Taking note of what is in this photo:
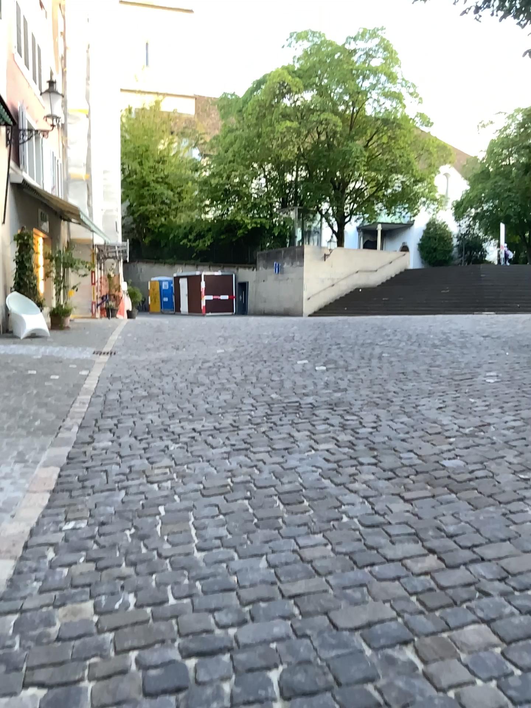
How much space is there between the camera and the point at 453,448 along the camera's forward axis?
166 inches

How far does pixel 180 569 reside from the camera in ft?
8.64

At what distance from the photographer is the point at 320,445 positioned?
4434mm

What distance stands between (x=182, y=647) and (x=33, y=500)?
177 centimetres

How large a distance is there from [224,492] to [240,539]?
2.13ft

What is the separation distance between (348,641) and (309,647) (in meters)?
0.14

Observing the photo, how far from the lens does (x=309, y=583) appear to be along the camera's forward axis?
2475mm

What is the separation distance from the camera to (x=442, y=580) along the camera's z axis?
2.47 meters

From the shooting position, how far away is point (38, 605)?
7.67 feet

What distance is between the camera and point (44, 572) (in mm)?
2607

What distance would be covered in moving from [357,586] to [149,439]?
2.61 meters

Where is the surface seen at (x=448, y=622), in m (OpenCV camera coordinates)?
(0.68, 1.02, 2.19)

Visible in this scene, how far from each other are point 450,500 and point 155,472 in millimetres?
1871

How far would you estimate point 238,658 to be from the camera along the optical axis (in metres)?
2.01

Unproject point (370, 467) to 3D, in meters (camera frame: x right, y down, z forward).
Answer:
(0.70, 0.80, 3.90)

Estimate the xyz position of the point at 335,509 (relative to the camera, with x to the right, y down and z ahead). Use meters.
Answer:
(0.38, 0.89, 3.24)

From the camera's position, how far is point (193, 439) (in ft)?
15.3
